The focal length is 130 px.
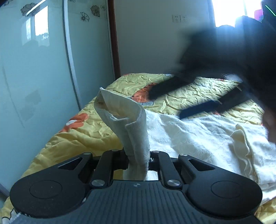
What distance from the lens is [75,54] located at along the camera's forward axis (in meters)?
0.751

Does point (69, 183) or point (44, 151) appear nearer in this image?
point (69, 183)

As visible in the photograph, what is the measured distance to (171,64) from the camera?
135.1 centimetres

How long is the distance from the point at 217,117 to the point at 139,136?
289 mm

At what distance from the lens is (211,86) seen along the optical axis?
53.4 centimetres

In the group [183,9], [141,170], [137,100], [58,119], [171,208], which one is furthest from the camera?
[183,9]

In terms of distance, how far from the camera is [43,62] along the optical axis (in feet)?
1.606

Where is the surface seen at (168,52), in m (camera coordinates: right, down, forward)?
(0.360, -0.700, 1.289)

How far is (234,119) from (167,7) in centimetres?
139.1

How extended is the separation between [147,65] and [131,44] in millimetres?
316

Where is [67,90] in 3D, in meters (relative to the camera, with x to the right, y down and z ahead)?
(-0.434, -0.157, 0.721)

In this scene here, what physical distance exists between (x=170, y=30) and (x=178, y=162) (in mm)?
1474

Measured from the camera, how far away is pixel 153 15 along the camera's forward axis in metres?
1.091

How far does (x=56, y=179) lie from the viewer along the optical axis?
5.5cm

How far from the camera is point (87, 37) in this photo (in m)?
0.866

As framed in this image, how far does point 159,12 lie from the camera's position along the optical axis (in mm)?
1058

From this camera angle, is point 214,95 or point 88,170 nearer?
point 88,170

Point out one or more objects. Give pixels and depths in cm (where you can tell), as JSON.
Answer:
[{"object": "yellow bedspread", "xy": [186, 92], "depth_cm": 46.5}, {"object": "white towel", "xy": [198, 135], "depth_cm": 24.2}, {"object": "pale glass sliding wardrobe door", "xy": [43, 77]}, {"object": "bright window", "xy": [229, 12]}]
